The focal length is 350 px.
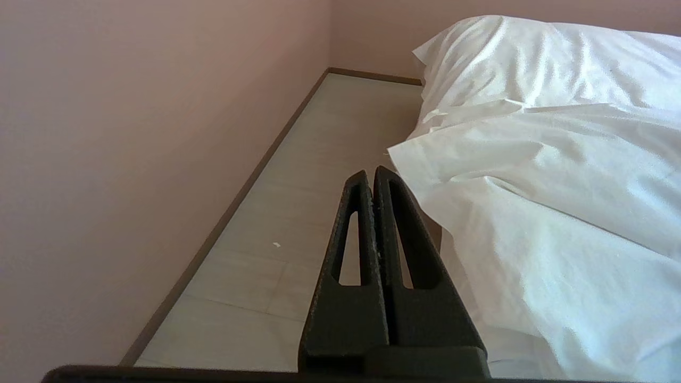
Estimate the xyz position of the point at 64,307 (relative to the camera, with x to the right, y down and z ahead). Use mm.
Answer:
(-524, 210, 655)

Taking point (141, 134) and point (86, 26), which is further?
point (141, 134)

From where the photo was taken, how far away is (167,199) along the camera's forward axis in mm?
909

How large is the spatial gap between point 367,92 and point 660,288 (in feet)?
6.531

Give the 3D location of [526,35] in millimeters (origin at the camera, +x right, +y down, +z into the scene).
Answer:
(667, -579, 1237)

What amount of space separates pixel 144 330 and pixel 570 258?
97.0 centimetres

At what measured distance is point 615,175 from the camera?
39.5cm

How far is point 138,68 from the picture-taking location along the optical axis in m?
0.730

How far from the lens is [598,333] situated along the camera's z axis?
343 millimetres

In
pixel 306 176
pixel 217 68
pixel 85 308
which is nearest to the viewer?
pixel 85 308

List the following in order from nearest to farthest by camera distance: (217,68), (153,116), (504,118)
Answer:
1. (504,118)
2. (153,116)
3. (217,68)

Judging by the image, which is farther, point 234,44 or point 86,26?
point 234,44

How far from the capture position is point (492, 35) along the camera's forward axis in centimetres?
122.6

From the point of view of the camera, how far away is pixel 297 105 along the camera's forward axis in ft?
6.128

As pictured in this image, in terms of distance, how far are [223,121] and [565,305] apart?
1040mm

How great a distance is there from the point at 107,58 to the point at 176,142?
27.9 cm

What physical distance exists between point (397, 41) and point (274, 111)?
1.159 metres

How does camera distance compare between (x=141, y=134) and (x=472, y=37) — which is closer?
(x=141, y=134)

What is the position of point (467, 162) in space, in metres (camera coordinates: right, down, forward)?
(0.181, -0.049, 0.497)

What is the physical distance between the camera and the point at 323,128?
182.9 centimetres

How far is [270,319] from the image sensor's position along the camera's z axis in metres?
0.990

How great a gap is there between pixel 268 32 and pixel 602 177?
1.260m

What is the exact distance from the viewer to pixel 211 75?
39.54 inches
